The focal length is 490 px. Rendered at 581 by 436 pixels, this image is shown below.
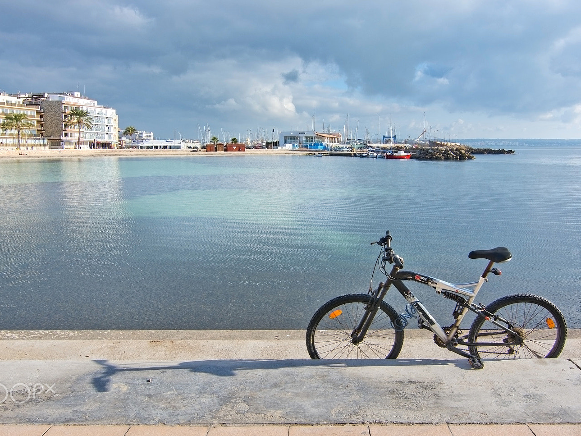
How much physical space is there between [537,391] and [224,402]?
9.21ft

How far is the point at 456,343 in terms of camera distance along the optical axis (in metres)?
5.33

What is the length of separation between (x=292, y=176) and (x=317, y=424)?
184ft

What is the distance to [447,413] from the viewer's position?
4007mm

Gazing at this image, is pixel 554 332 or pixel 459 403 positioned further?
pixel 554 332

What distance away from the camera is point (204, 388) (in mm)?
4519

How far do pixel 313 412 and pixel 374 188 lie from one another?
1598 inches

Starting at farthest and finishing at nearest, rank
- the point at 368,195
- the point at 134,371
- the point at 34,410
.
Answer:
the point at 368,195
the point at 134,371
the point at 34,410

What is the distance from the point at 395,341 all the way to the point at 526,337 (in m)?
1.57

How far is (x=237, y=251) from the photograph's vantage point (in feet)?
50.4

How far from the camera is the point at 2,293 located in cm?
1076

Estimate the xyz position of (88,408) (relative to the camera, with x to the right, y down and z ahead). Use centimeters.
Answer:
(-170, 161, 418)

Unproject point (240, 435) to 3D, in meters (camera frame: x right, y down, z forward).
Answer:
(-0.38, 1.65, 3.74)

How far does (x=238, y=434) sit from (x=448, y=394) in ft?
6.22

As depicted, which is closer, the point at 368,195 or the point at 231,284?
the point at 231,284

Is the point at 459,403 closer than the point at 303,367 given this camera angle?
Yes

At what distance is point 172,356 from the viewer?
20.3ft

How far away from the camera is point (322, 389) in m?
4.44

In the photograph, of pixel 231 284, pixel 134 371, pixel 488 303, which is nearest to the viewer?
pixel 134 371

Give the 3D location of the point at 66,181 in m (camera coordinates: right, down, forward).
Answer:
(-21.20, -3.50, 46.77)

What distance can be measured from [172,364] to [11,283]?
8.29m

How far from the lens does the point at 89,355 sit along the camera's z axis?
6.24 metres

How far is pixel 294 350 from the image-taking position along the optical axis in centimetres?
646
